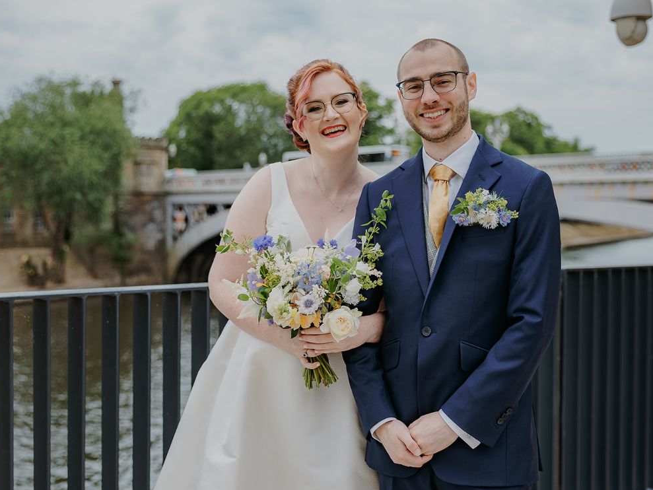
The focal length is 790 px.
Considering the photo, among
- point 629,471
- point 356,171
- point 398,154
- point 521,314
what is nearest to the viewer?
point 521,314

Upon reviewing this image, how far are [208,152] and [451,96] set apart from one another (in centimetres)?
4254

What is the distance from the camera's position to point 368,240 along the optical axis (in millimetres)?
2022

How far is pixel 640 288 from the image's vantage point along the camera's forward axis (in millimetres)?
3754

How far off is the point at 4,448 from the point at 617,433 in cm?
266

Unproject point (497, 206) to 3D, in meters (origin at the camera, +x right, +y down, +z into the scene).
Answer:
(0.41, -0.09, 1.89)

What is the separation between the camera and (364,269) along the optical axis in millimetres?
1901

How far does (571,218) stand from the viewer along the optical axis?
883 inches

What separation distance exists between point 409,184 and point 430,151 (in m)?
0.10

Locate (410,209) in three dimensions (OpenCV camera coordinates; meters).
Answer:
(0.22, -0.09, 2.05)

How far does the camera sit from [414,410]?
6.59ft

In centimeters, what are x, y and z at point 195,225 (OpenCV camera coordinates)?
(-526, -78, 3194)

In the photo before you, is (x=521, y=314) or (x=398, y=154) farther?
(x=398, y=154)

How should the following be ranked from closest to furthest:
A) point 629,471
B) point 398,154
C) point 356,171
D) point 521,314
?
point 521,314, point 356,171, point 629,471, point 398,154

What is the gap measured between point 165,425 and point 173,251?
3045cm

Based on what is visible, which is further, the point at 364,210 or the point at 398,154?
the point at 398,154

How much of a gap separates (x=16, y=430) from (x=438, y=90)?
1210 centimetres

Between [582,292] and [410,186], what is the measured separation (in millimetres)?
1738

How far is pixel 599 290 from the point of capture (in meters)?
3.60

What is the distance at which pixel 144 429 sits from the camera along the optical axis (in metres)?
2.79

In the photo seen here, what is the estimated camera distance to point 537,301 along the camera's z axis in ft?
6.21

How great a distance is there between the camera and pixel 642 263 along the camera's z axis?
3.76 metres

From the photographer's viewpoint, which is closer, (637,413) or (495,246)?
(495,246)
